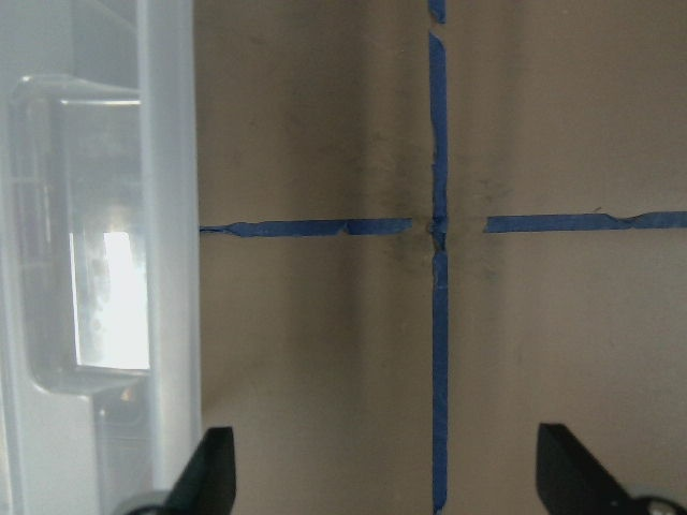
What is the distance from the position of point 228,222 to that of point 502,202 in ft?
0.572

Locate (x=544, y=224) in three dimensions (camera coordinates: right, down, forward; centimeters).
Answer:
(12.1, -1.8, 30.9)

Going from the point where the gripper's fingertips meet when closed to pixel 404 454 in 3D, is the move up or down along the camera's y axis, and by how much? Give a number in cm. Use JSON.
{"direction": "down", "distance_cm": 7.6}

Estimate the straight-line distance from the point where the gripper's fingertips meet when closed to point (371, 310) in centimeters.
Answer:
16.5

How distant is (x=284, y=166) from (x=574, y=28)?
19.1 cm

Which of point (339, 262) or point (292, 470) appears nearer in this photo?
point (339, 262)

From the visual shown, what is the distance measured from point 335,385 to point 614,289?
7.46 inches

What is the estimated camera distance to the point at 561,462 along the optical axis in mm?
128

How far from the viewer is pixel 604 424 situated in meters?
0.326

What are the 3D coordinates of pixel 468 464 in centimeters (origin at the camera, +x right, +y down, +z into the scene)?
(8.0, 14.2, 33.6)

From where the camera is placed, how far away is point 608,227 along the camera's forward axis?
307 mm

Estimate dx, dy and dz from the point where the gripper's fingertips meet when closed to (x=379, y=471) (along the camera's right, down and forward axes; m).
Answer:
(0.009, 0.089, 0.181)

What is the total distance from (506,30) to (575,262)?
14.7 cm

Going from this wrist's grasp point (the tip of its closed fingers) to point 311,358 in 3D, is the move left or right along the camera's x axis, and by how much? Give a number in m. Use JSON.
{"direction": "left", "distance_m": 0.036}

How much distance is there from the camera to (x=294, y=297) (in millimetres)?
325

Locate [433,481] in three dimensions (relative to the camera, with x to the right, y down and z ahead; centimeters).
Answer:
(5.7, 15.5, 33.9)

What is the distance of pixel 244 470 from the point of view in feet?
1.131

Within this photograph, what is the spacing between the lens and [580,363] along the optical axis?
0.321m

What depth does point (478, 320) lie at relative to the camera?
0.320 meters

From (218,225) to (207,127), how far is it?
0.062 metres

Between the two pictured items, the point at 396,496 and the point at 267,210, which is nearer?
the point at 267,210

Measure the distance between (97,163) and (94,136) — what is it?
0.016 meters

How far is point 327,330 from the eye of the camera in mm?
327

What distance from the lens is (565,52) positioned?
293 millimetres

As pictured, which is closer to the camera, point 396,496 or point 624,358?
point 624,358
